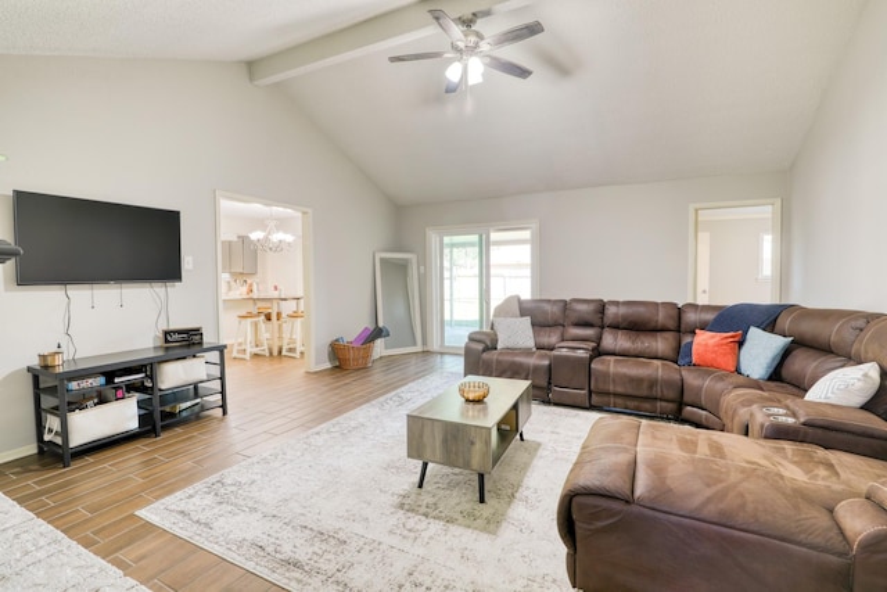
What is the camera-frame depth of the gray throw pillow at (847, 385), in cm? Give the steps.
Edges: (804, 395), (880, 382)
Real size across the line of sight: about 38.4 cm
Size in pixels = sqrt((880 - 804)^2 + (395 - 382)^2) = 77 px
Focal length: about 400 px
Depth = focal length * real size / size in pixels = 400 * 38.4 / 77 = 199.5 cm
